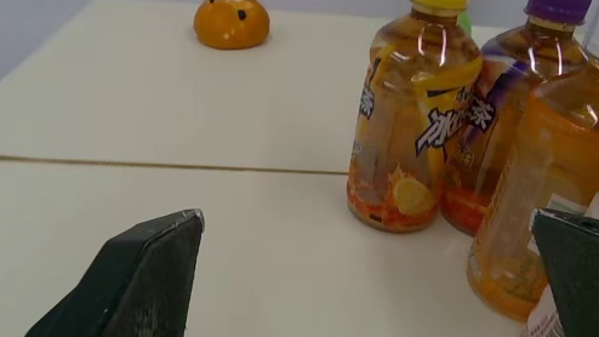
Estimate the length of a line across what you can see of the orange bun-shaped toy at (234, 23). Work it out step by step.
True size ≈ 8.2 cm
Edges: (194, 23), (269, 23)
Size in pixels = 269 - 194 = 75 px
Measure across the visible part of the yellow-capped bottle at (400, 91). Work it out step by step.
True size ≈ 5.5 cm
Edges: (366, 81), (464, 111)
Size in pixels = √((464 - 366)² + (111 - 81)²) = 102 px
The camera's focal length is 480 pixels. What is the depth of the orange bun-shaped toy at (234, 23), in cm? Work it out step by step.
Distance = focal length · true size / size in pixels = 480 · 8.2 / 75 = 52.5 cm
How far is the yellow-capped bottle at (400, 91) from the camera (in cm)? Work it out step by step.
Distance = focal length · true size / size in pixels = 480 · 5.5 / 102 = 25.9 cm
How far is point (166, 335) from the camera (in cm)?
7.8
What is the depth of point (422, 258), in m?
0.286
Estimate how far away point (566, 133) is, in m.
0.197
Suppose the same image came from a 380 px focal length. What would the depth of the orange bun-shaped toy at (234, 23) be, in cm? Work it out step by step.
Distance = focal length · true size / size in pixels = 380 · 8.2 / 75 = 41.5 cm
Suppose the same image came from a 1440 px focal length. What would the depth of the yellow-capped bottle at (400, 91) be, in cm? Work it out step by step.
Distance = focal length · true size / size in pixels = 1440 · 5.5 / 102 = 77.6 cm
